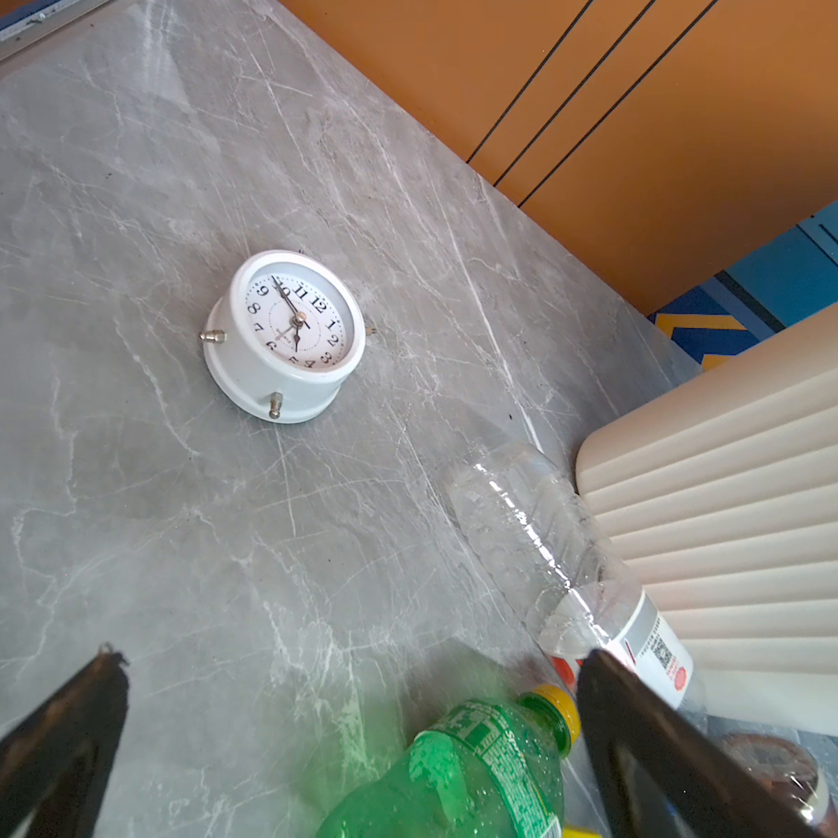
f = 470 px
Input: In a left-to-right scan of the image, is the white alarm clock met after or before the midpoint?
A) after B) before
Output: B
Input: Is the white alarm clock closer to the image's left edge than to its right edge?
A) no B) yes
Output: B
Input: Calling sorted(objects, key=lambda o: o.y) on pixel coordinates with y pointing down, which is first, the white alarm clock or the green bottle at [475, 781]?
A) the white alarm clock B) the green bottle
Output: A
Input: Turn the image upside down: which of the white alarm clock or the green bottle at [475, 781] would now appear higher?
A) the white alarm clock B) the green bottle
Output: B
